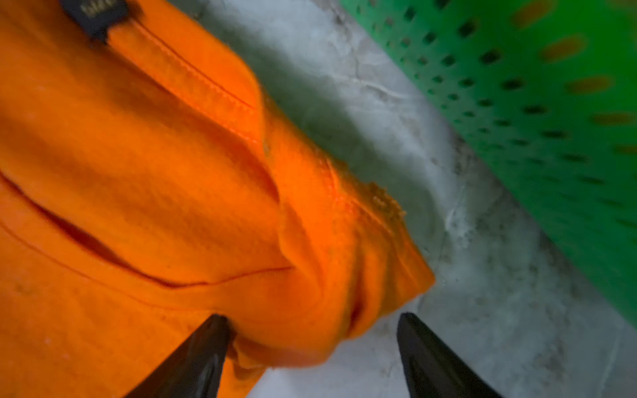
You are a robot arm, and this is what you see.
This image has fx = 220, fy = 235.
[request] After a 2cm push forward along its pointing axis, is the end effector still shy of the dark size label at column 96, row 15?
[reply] yes
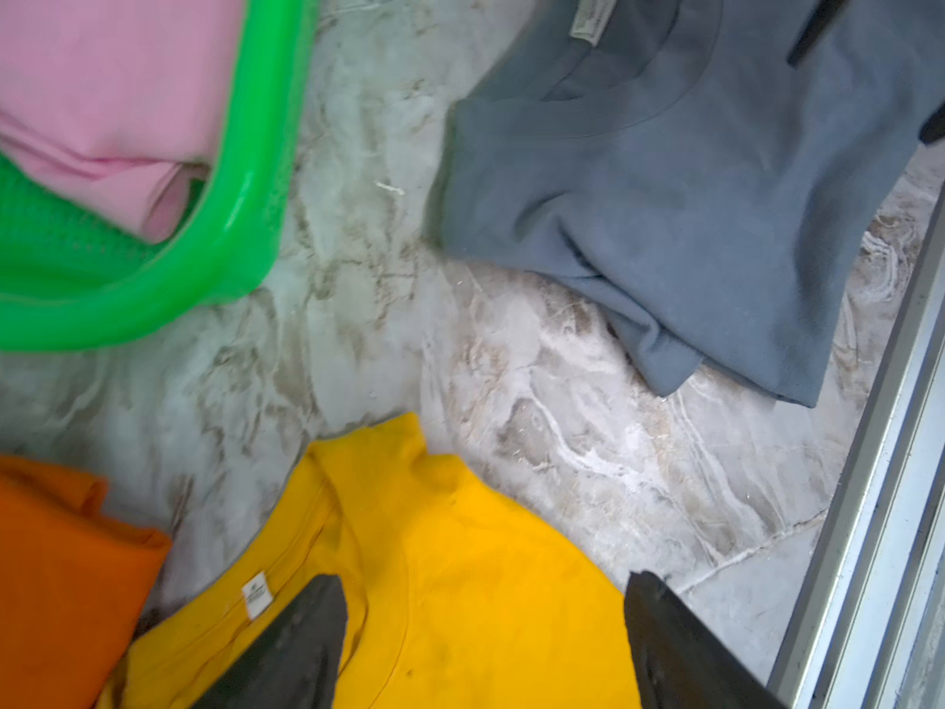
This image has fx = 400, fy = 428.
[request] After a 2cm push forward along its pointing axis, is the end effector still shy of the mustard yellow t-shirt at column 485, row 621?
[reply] yes
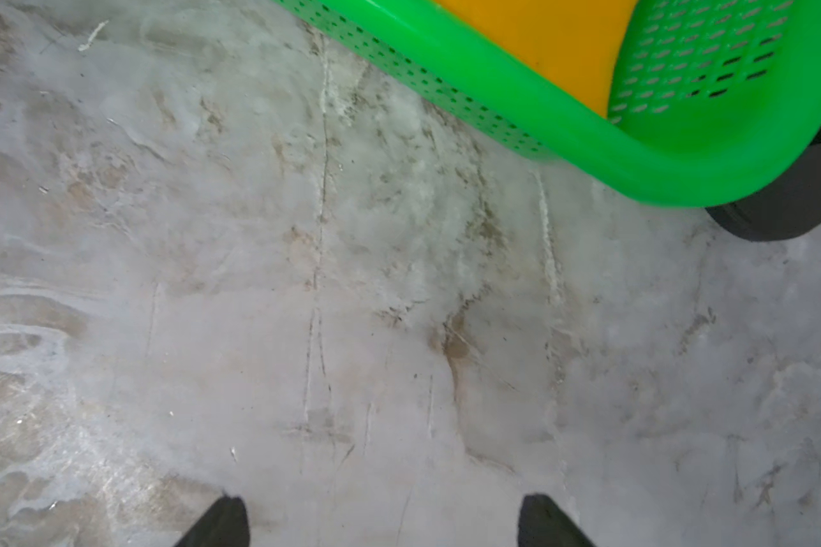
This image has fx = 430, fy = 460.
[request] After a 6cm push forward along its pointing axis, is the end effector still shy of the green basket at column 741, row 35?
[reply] yes
